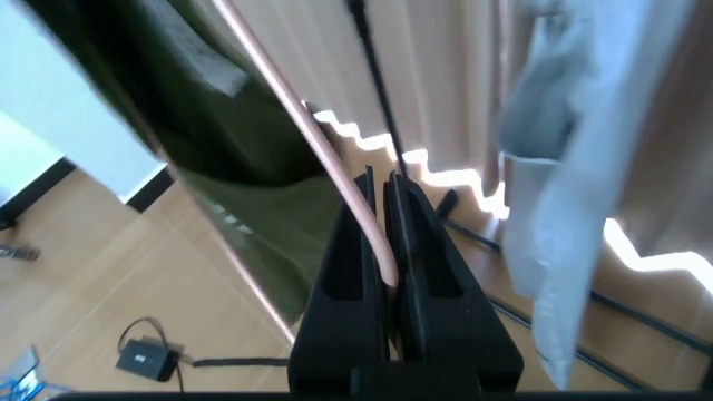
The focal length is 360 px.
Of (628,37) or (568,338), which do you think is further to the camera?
(568,338)

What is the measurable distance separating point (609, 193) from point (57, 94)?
175.8 cm

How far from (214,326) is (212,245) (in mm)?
346

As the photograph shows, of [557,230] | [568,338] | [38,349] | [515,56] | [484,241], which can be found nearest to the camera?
[557,230]

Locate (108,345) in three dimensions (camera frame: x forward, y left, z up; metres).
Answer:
(1.398, 0.958, -0.568)

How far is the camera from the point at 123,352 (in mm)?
1318

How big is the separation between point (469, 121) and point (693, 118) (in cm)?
44.4

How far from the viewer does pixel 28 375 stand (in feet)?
4.692

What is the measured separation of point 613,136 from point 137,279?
5.659 feet

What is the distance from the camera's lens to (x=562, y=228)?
1.059 ft

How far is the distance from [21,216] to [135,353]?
1429mm

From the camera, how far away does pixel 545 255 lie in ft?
1.185

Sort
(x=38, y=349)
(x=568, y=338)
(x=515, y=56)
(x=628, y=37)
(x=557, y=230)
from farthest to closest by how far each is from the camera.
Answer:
1. (x=38, y=349)
2. (x=515, y=56)
3. (x=568, y=338)
4. (x=557, y=230)
5. (x=628, y=37)

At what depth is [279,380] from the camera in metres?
1.123

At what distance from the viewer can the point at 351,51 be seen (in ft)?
3.260

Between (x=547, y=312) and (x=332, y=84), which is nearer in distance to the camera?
(x=547, y=312)

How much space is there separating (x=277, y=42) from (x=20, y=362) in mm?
1675

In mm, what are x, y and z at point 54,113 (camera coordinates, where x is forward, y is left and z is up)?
(1379, 1155, 336)

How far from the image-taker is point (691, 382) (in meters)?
0.801

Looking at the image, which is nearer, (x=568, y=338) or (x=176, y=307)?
(x=568, y=338)

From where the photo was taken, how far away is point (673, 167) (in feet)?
2.335

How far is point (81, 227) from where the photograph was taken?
71.65 inches

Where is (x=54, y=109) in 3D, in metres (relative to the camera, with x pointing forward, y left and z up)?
(1.374, 1.151, 0.348)
